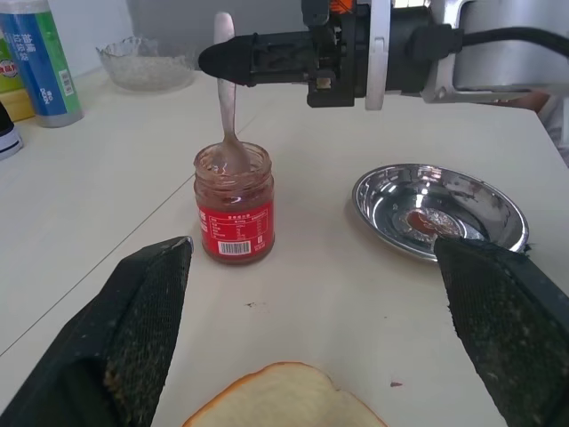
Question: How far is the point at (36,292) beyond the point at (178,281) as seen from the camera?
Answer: 16.4 cm

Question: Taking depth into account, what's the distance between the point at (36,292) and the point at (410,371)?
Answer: 26.1 cm

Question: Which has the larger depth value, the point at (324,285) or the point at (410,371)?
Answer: the point at (324,285)

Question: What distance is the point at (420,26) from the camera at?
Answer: 18.4 cm

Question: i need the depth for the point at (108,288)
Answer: 6.7 cm

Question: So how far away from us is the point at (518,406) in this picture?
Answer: 6.6 cm

